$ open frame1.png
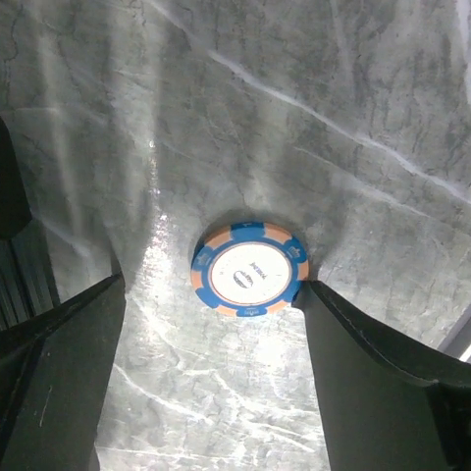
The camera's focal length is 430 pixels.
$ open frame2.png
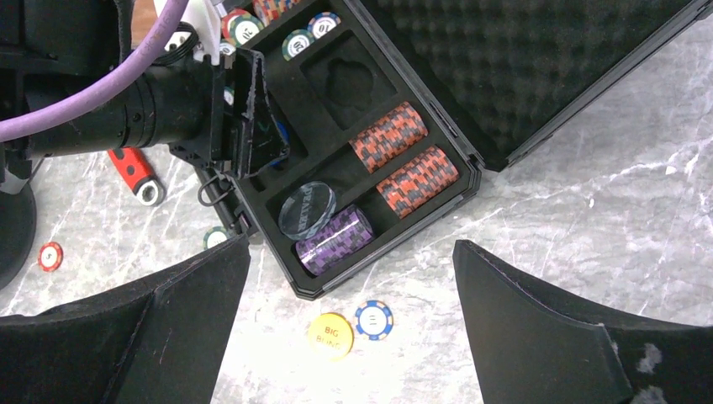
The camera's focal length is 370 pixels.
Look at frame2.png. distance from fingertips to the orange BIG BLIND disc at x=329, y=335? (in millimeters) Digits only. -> 273
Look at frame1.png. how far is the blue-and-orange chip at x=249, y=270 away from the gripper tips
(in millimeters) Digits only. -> 16
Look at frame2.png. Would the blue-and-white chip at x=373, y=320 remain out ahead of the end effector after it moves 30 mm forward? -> Yes.
